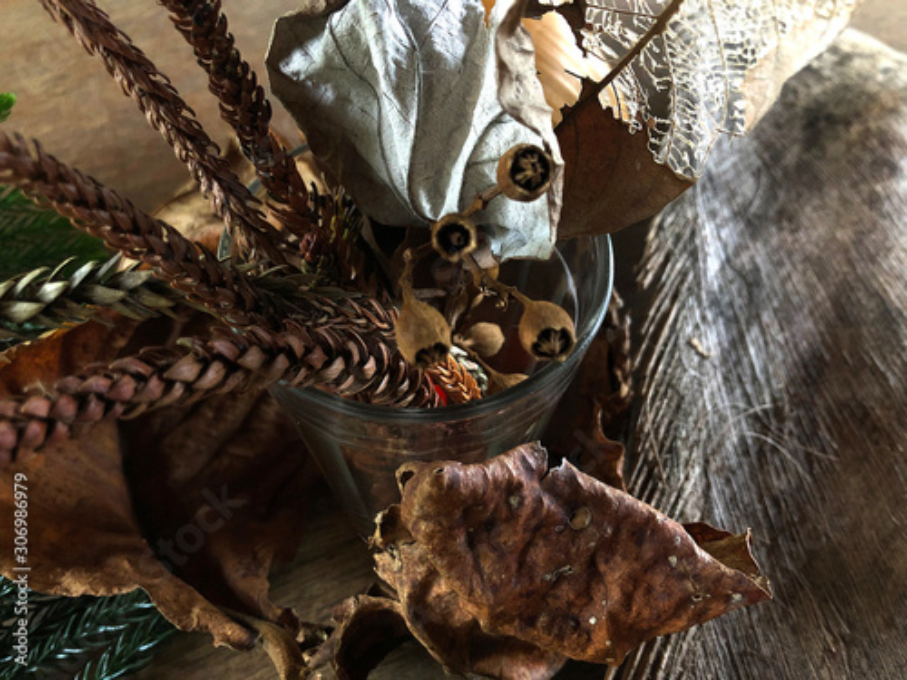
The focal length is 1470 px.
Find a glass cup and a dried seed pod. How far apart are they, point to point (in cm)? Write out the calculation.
Glass cup: pixel (468, 425), depth ≈ 35.4 cm
Dried seed pod: pixel (421, 332), depth ≈ 28.2 cm
Offset in the image plane ≈ 2.4 cm
Depth offset = 35.4 - 28.2 = 7.2 cm
Total distance = sqrt(offset in the image plane^2 + depth offset^2) = sqrt(2.4^2 + 7.2^2) = 7.6 cm
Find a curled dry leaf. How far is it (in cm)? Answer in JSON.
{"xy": [554, 557], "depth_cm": 33.8}
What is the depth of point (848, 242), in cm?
44.3
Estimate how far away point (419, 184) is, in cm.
31.2
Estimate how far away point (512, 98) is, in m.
0.273
